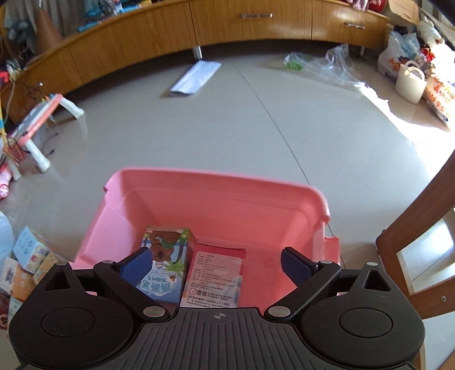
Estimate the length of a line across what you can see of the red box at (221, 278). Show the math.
Real size ≈ 7.1 cm
Edge pixels: (187, 274), (242, 281)
Size in pixels = √((242 − 187)² + (281 − 274)²) = 55 px
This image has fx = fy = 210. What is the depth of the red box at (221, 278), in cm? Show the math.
Distance = focal length × real size / size in pixels = 210 × 7.1 / 55 = 27.1 cm
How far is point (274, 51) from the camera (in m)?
0.860
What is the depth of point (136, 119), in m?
0.624
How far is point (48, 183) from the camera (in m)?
0.528
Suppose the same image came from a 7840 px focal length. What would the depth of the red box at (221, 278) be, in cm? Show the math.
Distance = focal length × real size / size in pixels = 7840 × 7.1 / 55 = 1012.1 cm
